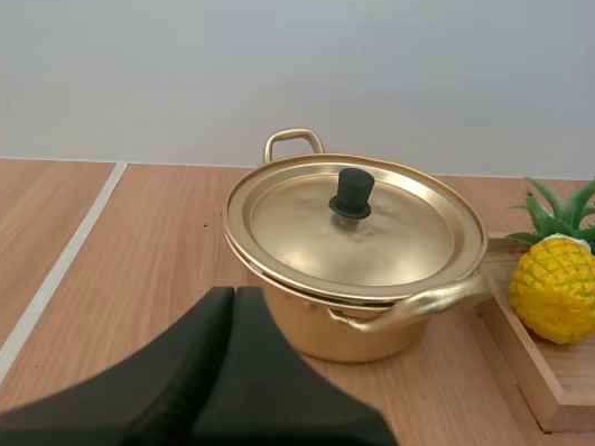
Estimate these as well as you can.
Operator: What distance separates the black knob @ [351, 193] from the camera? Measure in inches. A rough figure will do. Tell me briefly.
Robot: 11 inches, roughly.
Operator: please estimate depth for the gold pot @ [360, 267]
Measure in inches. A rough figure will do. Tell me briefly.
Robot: Approximately 10 inches.
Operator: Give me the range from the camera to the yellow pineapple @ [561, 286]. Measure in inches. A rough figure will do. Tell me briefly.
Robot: 10 inches from the camera.
